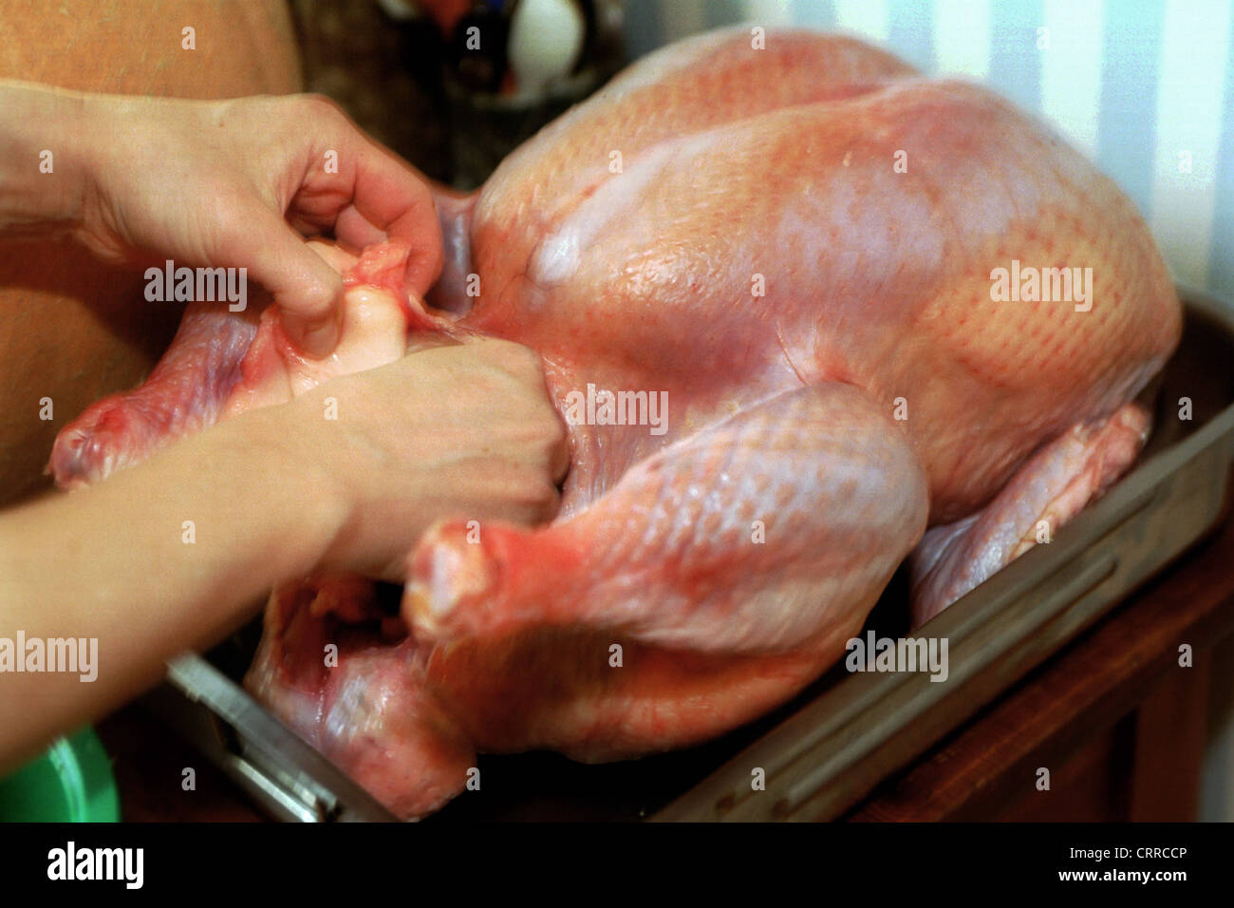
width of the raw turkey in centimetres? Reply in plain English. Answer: The raw turkey: about 22.8 cm.
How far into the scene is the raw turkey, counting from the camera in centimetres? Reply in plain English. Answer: 72.6 cm or so.
